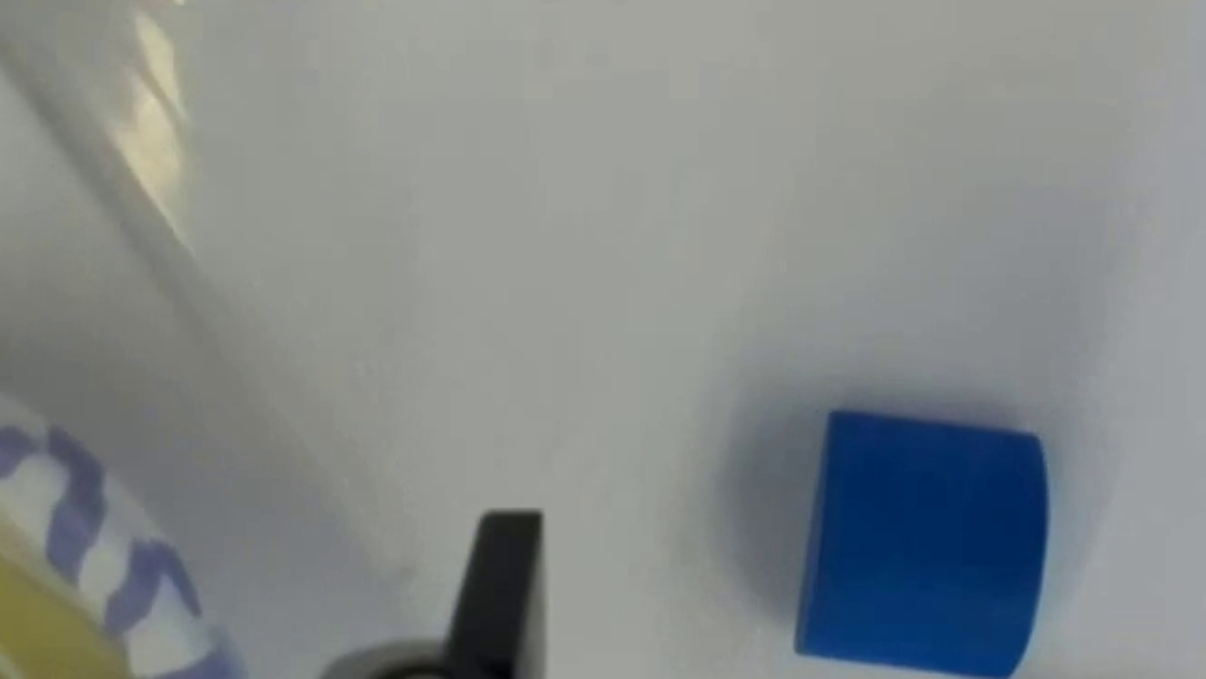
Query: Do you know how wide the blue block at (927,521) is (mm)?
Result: 30
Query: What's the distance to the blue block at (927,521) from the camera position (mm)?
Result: 178
